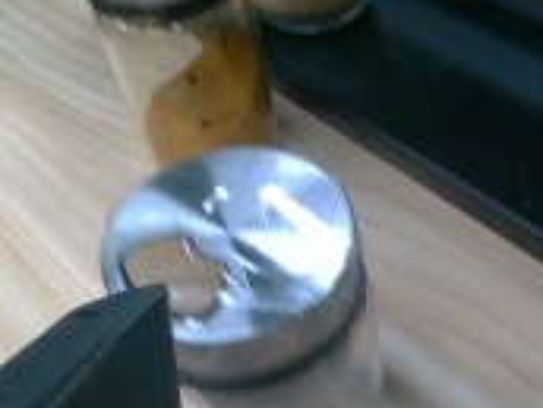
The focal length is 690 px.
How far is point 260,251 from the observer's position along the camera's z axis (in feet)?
0.487

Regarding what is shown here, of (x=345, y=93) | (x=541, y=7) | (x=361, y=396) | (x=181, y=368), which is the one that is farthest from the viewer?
(x=541, y=7)

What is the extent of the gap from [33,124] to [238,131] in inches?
4.87

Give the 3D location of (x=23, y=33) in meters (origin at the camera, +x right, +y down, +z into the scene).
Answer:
(-0.132, -0.092, 0.424)

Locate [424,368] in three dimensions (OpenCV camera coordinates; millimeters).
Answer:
(50, 54, 220)

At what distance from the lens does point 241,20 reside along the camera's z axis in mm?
268

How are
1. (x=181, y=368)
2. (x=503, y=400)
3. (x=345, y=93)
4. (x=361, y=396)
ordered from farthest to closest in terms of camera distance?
(x=345, y=93), (x=503, y=400), (x=361, y=396), (x=181, y=368)

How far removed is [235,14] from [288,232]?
0.447ft

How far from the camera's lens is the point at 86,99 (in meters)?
0.372

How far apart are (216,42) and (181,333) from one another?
14.8cm

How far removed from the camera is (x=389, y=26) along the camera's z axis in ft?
1.184

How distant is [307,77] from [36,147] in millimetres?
130

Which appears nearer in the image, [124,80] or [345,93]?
[124,80]

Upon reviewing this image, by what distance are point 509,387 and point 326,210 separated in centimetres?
10.3

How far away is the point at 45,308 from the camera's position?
0.279 m

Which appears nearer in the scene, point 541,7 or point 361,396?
point 361,396

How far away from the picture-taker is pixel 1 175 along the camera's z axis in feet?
1.113

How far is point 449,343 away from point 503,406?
0.029 meters

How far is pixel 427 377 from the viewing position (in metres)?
0.217

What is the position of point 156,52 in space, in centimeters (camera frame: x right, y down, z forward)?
(-3.8, -5.2, 26.0)

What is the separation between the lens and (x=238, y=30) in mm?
266

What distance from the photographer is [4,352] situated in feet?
0.877
